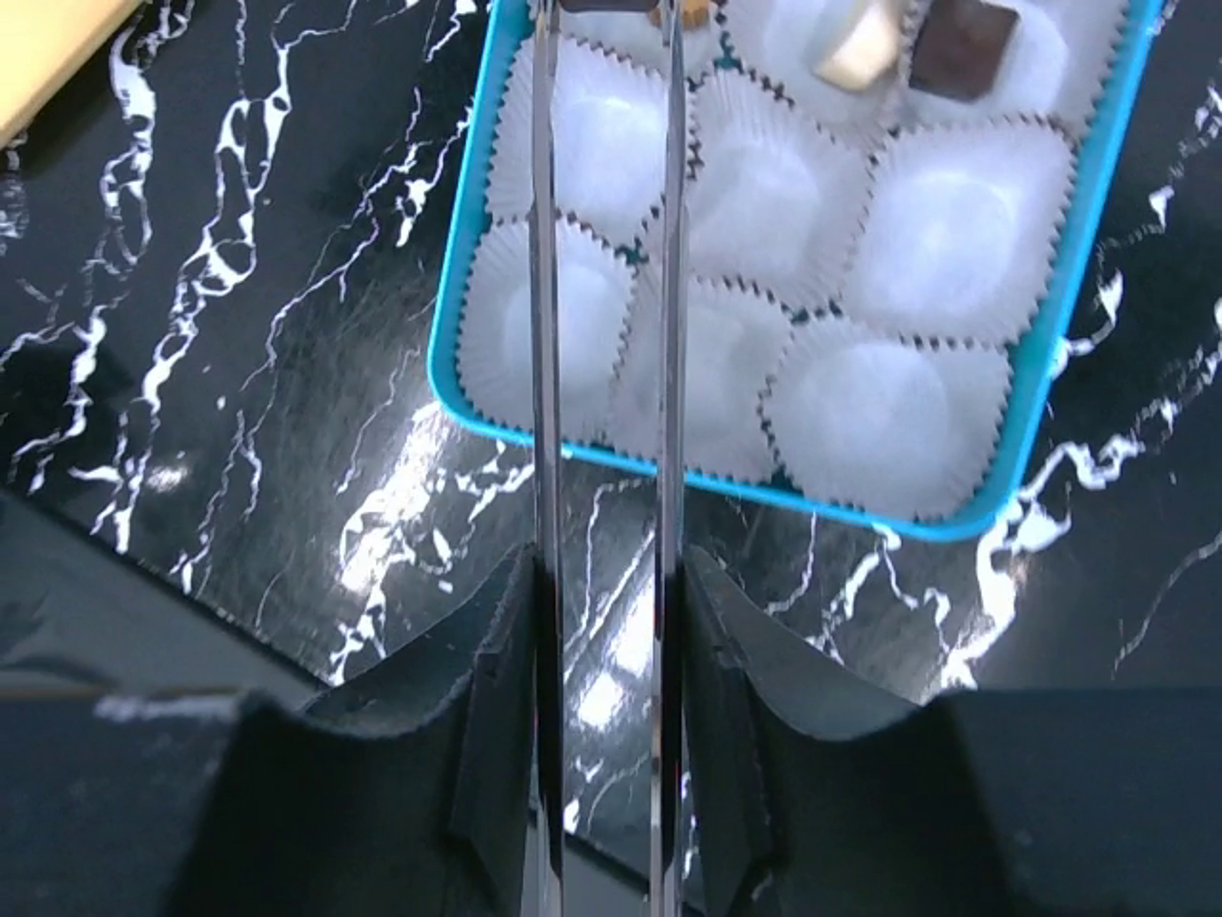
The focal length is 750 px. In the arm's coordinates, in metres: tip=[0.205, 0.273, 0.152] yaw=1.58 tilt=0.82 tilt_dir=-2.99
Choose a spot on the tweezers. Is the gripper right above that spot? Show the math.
Tweezers: at (554, 616)
Where the gripper would land: (671, 493)
Error right in the picture ≈ -0.009 m
Error up in the picture ≈ -0.008 m
Picture right, in the arm's axes = (cos(yaw), sin(yaw)) = (cos(1.58), sin(1.58)) = (-0.009, 1.000)
Picture up, in the arm's axes = (-sin(yaw), cos(yaw)) = (-1.000, -0.009)
Move = error right × picture right + error up × picture up = -0.009 × (-0.009, 1.000) + (-0.008) × (-1.000, -0.009) = (0.008, -0.009) m
New position = tip + move = (0.205, 0.273) + (0.008, -0.009) = (0.213, 0.264) m
Distance to move = √(0.008² + (-0.009)²) = 0.012 m
Lined up (within 0.02 m)? 0.012 < 0.02, so yes
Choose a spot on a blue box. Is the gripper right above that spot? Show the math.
Blue box: at (1033, 354)
Where the gripper would land: (671, 493)
Error right in the picture ≈ 0.114 m
Error up in the picture ≈ 0.047 m
Picture right, in the arm's axes = (cos(yaw), sin(yaw)) = (cos(1.58), sin(1.58)) = (-0.009, 1.000)
Picture up, in the arm's axes = (-sin(yaw), cos(yaw)) = (-1.000, -0.009)
Move = error right × picture right + error up × picture up = 0.114 × (-0.009, 1.000) + 0.047 × (-1.000, -0.009) = (-0.048, 0.114) m
New position = tip + move = (0.205, 0.273) + (-0.048, 0.114) = (0.157, 0.387) m
Distance to move = √((-0.048)² + 0.114²) = 0.124 m
Lined up (within 0.02 m)? 0.124 ≥ 0.02, so no
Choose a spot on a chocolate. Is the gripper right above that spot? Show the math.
Chocolate: at (965, 37)
Where the gripper would land: (671, 493)
Error right in the picture ≈ 0.096 m
Error up in the picture ≈ 0.148 m
Picture right, in the arm's axes = (cos(yaw), sin(yaw)) = (cos(1.58), sin(1.58)) = (-0.009, 1.000)
Picture up, in the arm's axes = (-sin(yaw), cos(yaw)) = (-1.000, -0.009)
Move = error right × picture right + error up × picture up = 0.096 × (-0.009, 1.000) + 0.148 × (-1.000, -0.009) = (-0.149, 0.095) m
New position = tip + move = (0.205, 0.273) + (-0.149, 0.095) = (0.056, 0.368) m
Distance to move = √((-0.149)² + 0.095²) = 0.177 m
Lined up (within 0.02 m)? 0.177 ≥ 0.02, so no
